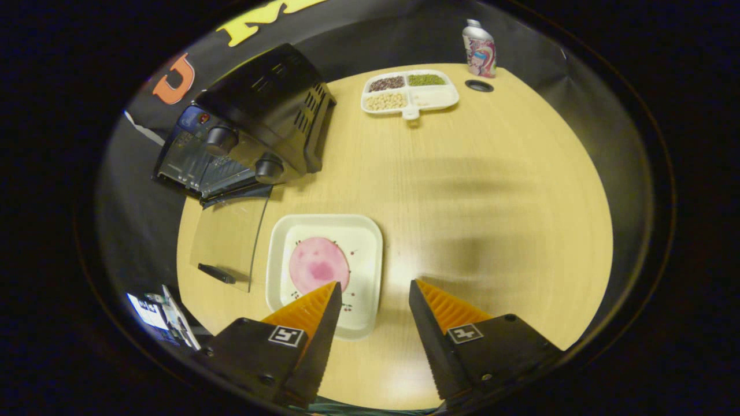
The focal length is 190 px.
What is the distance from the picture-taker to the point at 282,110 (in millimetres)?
177

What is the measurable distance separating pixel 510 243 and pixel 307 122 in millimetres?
309

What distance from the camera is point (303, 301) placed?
108mm

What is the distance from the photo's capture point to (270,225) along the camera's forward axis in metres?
0.255

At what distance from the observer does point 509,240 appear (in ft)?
0.515

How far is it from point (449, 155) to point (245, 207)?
34.0 cm

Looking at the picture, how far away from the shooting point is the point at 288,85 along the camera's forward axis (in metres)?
0.181

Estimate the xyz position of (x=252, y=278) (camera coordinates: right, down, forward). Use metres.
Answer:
(-0.188, 0.122, 0.235)

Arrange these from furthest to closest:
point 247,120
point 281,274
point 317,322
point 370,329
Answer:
point 281,274 > point 370,329 > point 247,120 > point 317,322

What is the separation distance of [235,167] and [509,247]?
0.440 m

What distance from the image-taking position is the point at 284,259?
22.7 cm

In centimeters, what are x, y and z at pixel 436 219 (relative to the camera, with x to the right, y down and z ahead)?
(6.9, 0.9, 18.9)

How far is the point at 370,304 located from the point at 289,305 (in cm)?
10.3

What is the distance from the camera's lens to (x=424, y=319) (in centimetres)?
9.4

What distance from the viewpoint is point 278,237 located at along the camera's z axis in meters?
0.226

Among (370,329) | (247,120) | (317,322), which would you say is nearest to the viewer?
(317,322)

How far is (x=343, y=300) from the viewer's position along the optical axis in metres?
0.186

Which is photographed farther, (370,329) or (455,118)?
(455,118)

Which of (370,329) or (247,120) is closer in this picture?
(247,120)

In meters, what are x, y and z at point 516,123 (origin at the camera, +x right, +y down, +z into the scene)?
(0.229, -0.156, 0.192)

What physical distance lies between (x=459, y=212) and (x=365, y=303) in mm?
150

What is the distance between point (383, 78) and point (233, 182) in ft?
1.215
